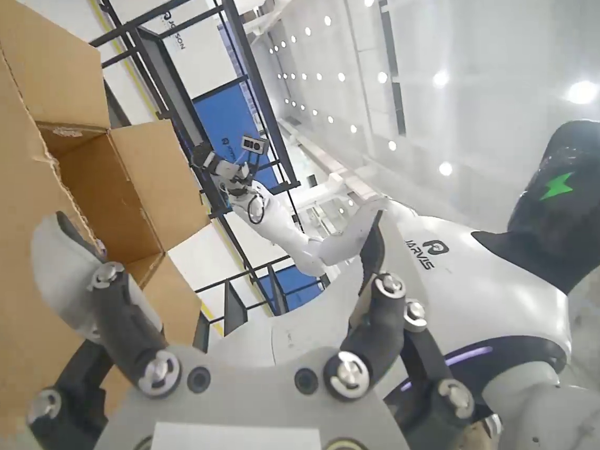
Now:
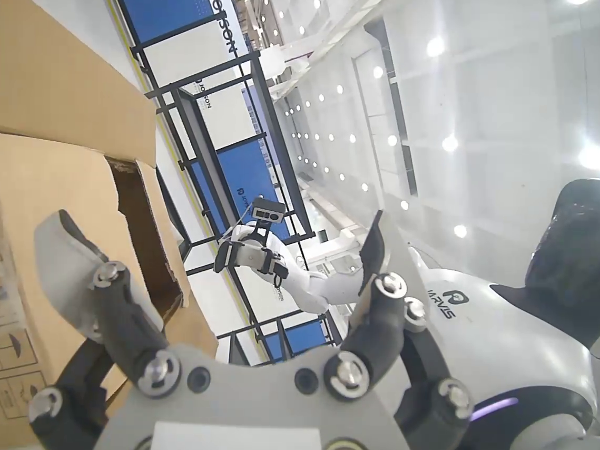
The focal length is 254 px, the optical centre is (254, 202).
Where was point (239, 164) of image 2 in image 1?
[221, 112]
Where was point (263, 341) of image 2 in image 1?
[258, 282]
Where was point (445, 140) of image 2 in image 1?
[436, 75]
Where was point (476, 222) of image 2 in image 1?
[463, 160]
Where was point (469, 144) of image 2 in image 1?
[460, 78]
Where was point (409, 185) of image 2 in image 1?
[398, 125]
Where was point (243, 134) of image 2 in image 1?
[223, 77]
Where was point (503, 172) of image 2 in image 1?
[492, 108]
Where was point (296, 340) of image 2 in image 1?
[288, 280]
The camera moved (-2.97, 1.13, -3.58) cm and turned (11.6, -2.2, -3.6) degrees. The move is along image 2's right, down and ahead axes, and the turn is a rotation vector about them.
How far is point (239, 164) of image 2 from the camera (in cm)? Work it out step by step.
Match in image 1: (221, 112)
Lens distortion: small
With the camera's turn undone = (221, 112) rotated by (-11.6, 2.2, 3.6) degrees = (236, 165)
Parallax in x = 236 − 239 = -3 px, too small to triangulate
Depth ≈ 311.0 cm
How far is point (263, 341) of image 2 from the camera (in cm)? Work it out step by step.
Match in image 1: (258, 282)
Lens distortion: small
With the camera's turn undone = (258, 282) rotated by (-11.6, 2.2, 3.6) degrees = (261, 344)
Parallax in y = 344 − 341 = 3 px, too small to triangulate
Depth ≈ 341.0 cm
